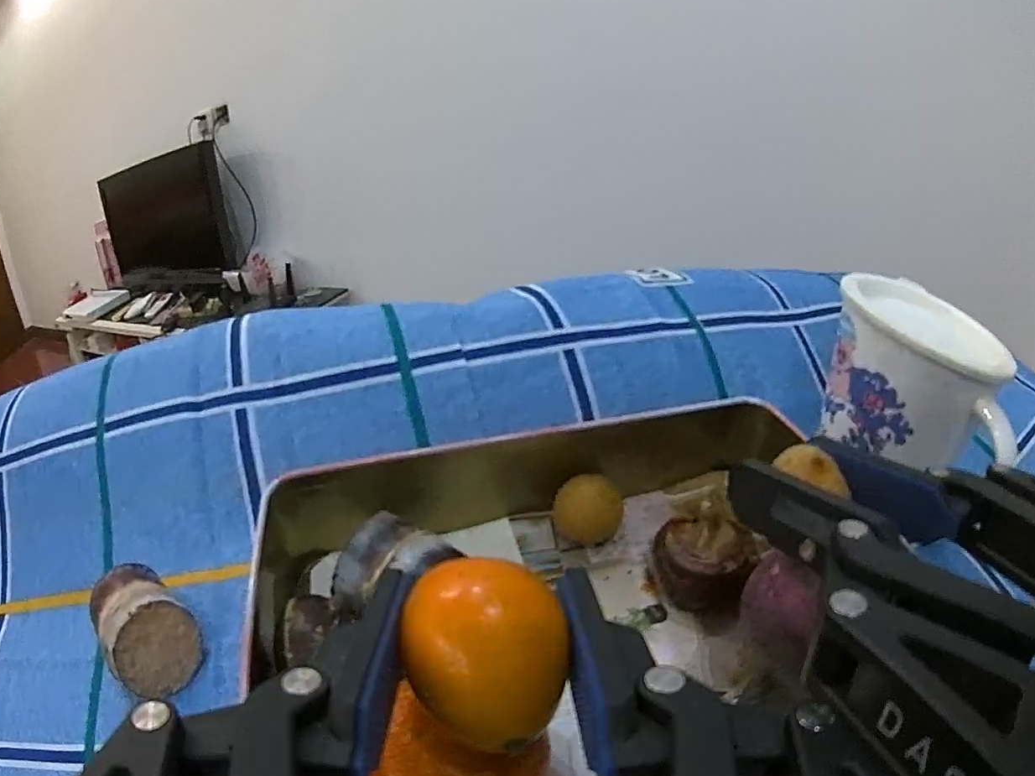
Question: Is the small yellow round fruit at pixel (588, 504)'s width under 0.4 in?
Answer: No.

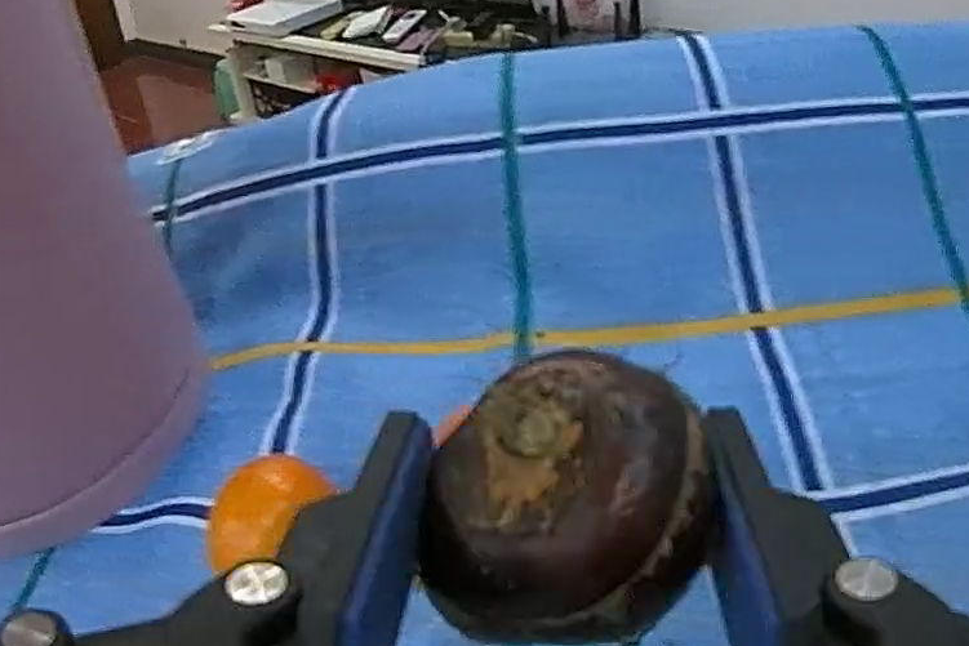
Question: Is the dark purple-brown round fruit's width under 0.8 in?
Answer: No.

